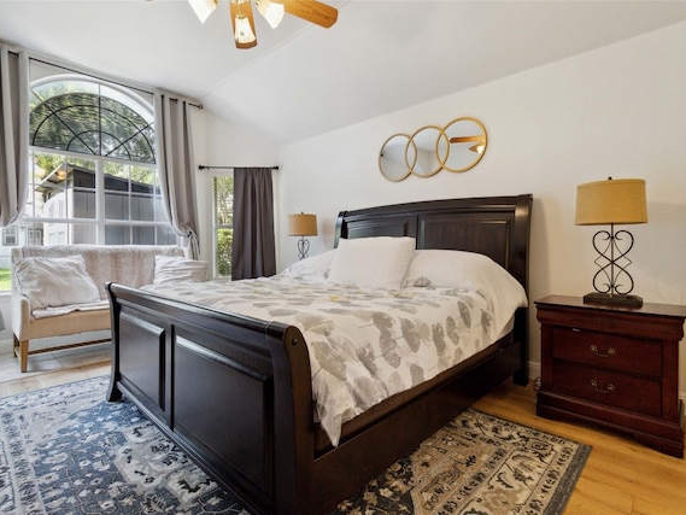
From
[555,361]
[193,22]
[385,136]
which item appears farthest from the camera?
[385,136]

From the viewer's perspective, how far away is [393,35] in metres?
2.87

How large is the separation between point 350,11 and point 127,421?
320 cm

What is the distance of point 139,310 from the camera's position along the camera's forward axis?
2.08 metres

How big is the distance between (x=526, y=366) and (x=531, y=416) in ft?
1.90

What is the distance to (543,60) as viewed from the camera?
2734mm

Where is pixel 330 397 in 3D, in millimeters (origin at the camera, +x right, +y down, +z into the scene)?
(-38, 435, 1144)

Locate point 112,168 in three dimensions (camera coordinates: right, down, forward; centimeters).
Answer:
(-269, -104, 428)

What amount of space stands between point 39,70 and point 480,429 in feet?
16.6

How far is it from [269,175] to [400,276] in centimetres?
302

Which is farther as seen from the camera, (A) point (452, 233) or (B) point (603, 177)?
(A) point (452, 233)

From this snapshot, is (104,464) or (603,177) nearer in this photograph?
(104,464)

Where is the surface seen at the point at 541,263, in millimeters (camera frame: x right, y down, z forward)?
(1519, 46, 2816)

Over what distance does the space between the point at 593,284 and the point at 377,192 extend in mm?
2111

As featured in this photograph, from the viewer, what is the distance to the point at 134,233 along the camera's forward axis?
448 centimetres

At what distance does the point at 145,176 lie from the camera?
4.57 meters

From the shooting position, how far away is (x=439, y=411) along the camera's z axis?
5.90ft

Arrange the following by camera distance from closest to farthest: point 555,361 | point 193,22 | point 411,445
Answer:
point 411,445
point 555,361
point 193,22

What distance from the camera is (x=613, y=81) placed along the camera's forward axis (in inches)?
97.8

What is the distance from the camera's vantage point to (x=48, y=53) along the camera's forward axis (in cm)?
364

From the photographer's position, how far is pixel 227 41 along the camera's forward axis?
338 centimetres

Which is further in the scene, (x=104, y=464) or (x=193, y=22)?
(x=193, y=22)

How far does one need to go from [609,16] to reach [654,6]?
215 millimetres
